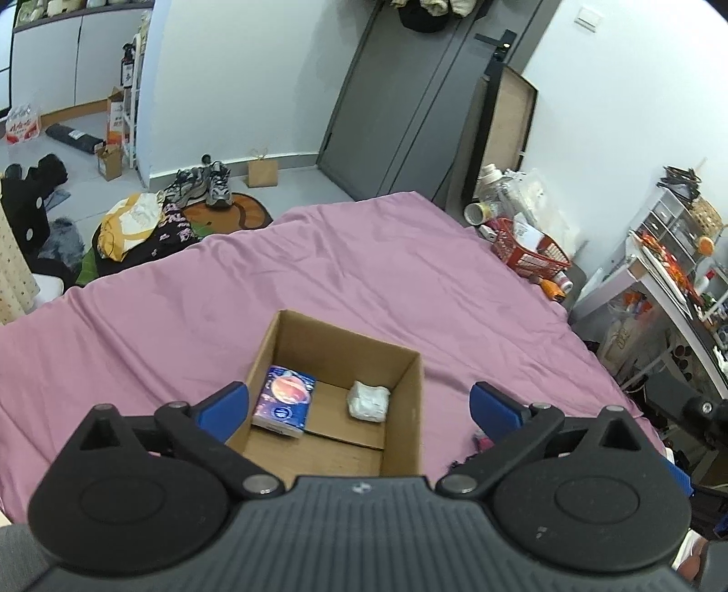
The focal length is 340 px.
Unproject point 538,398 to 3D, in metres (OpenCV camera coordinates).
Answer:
(0.257, 0.135, 0.427)

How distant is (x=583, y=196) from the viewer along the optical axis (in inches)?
33.72

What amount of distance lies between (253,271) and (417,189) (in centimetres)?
103.7

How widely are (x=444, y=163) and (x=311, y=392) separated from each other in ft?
3.64

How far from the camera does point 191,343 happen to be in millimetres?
339

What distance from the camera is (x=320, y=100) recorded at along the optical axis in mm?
1331

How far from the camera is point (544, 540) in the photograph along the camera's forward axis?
0.132ft

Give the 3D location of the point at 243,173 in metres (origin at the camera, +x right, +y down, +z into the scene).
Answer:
(-0.500, -0.559, 1.318)

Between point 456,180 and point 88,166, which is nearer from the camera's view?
point 456,180

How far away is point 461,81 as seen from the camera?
990 millimetres

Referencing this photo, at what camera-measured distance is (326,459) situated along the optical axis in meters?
0.30

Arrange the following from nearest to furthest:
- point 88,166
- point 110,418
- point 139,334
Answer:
point 110,418
point 139,334
point 88,166

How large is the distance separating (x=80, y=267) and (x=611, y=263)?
1607 mm

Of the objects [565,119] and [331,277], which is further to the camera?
[565,119]

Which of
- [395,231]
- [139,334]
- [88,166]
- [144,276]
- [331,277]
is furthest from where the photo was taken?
[88,166]

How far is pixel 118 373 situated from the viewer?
28.2 cm

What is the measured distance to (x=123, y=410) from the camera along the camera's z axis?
0.26 meters

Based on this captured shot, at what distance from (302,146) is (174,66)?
2.537 ft

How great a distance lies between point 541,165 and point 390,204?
64.0 centimetres

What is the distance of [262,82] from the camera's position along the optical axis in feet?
3.53

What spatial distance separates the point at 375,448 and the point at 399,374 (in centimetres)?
8.0

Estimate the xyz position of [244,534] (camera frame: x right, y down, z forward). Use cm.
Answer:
(-1.9, 3.8, 4.5)

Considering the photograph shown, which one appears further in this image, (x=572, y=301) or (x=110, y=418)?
(x=572, y=301)
